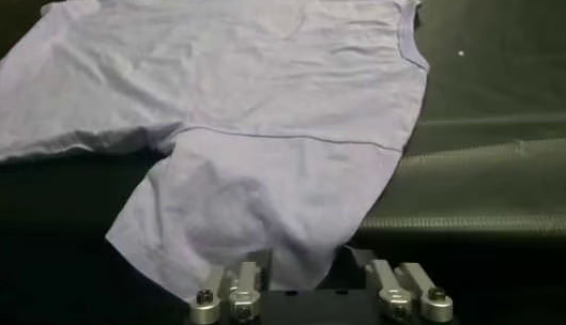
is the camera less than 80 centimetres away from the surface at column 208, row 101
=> Yes.
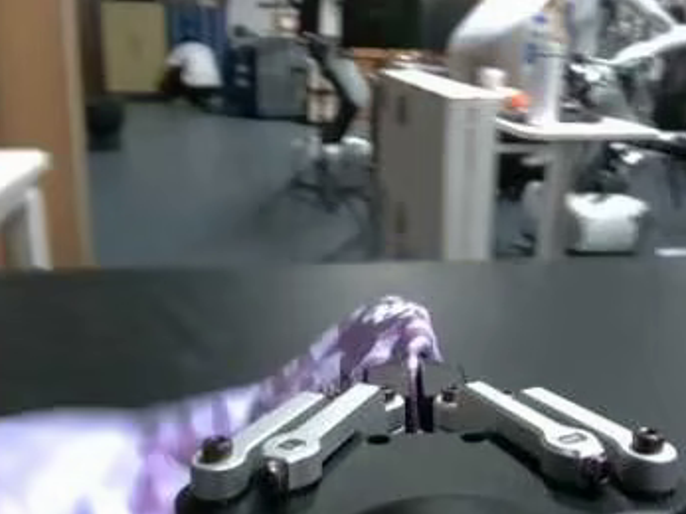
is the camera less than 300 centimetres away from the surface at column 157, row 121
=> No.
